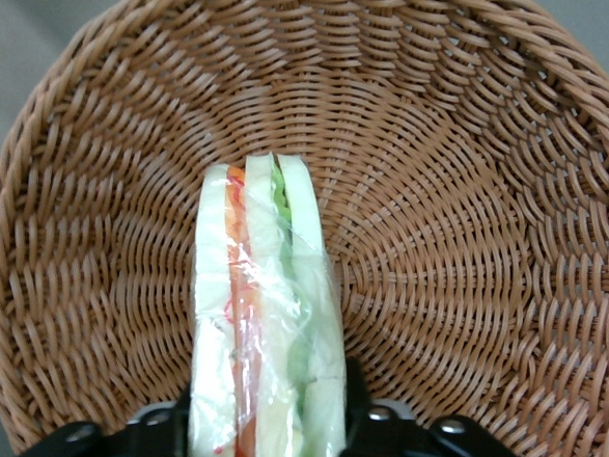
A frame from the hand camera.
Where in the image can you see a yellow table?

This photo doesn't show any yellow table.

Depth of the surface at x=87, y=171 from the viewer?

It's about 19.8 cm away.

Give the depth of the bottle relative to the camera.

This image doesn't seem to have a bottle in it.

